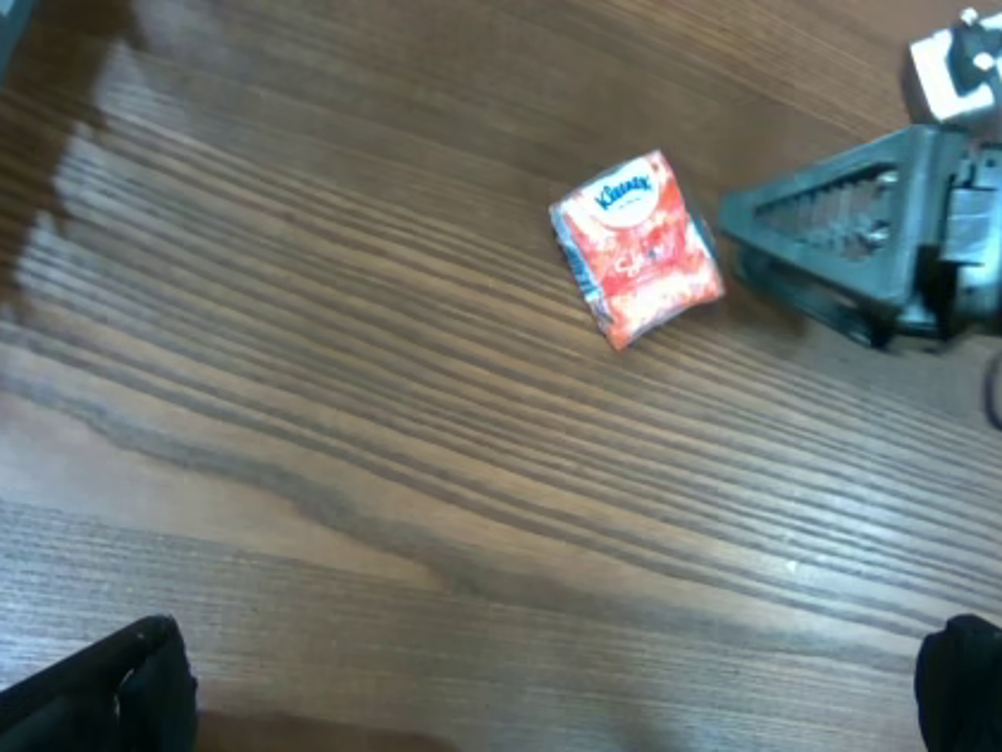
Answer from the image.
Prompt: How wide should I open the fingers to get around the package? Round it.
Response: 6 centimetres

